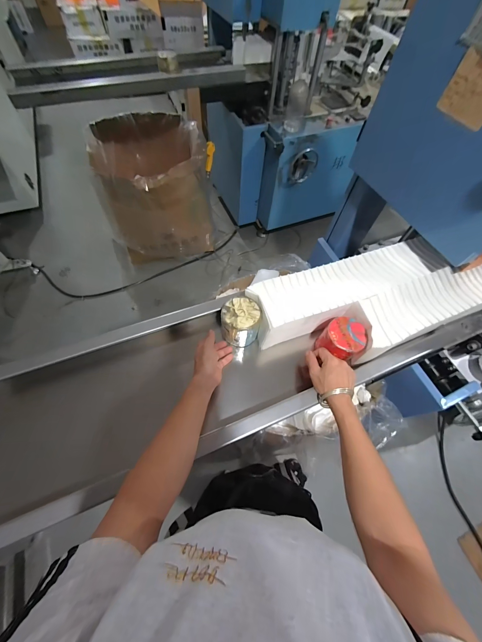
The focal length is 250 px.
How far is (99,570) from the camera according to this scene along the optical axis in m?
0.228

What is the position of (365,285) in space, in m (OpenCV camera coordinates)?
(0.286, -0.081, 0.571)

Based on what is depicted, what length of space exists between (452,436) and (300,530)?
150.0 centimetres

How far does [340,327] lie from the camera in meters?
0.544

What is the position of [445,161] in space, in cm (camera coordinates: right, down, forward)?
(40.4, -31.5, 49.1)

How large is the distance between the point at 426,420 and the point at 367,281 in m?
1.197

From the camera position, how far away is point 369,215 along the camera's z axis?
33.79 inches

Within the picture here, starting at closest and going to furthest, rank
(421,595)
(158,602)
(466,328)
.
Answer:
(158,602) < (421,595) < (466,328)

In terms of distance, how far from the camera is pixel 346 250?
3.156ft

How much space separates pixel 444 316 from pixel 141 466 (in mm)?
652

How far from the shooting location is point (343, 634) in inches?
7.30

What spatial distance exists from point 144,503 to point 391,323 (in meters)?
0.548

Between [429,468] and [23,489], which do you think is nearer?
[23,489]

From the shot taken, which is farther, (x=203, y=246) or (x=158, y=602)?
(x=203, y=246)

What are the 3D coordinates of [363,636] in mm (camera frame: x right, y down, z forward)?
(93, 239, 188)

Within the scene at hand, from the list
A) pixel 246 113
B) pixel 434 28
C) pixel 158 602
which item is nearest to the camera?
pixel 158 602

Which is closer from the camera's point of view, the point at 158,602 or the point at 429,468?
the point at 158,602

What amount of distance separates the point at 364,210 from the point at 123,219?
1299 mm

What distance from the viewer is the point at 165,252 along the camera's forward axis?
1.759 m

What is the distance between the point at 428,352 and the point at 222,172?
1.776 metres

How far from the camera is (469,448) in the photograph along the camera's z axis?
4.202ft

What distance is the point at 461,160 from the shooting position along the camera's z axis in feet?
1.527

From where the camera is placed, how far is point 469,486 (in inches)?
47.78
